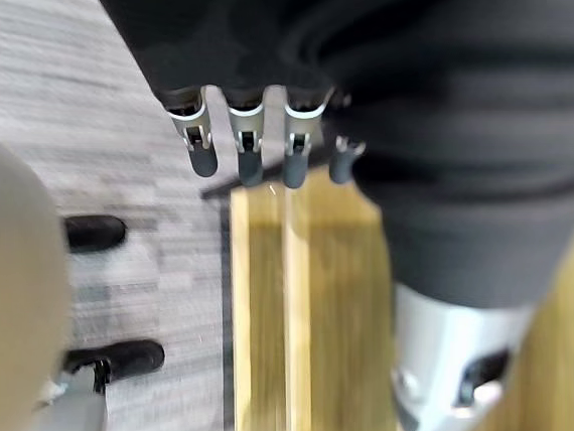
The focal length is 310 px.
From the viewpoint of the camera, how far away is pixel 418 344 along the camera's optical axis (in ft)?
0.302

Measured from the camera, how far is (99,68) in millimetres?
548

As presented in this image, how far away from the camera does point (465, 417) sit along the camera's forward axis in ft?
0.342

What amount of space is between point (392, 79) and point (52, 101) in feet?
2.054

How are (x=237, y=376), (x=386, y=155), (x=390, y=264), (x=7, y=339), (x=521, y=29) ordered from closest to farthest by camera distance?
(x=521, y=29) < (x=386, y=155) < (x=390, y=264) < (x=7, y=339) < (x=237, y=376)

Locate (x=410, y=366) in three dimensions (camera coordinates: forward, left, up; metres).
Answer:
(0.100, -0.041, -0.050)

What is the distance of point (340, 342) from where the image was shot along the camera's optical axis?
0.393m

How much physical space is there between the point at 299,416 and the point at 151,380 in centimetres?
33.0

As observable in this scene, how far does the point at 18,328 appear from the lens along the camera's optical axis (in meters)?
0.147

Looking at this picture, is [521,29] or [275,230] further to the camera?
[275,230]

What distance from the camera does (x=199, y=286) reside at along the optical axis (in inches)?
24.13

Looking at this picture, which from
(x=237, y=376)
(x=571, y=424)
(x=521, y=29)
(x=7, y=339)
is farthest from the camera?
(x=237, y=376)

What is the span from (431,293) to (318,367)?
346 millimetres

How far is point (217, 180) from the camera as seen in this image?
0.634 meters

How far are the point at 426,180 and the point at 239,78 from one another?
48 millimetres

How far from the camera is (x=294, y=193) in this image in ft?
1.232

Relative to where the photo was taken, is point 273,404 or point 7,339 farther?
point 273,404

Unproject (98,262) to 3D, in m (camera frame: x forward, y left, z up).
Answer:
(0.536, 0.318, -0.080)

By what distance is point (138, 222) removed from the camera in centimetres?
56.6

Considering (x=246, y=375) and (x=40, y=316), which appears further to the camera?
(x=246, y=375)

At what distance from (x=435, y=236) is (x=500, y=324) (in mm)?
32

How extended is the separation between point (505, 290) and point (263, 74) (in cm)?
7.4

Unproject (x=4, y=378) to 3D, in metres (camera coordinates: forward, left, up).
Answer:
(0.138, 0.126, -0.073)
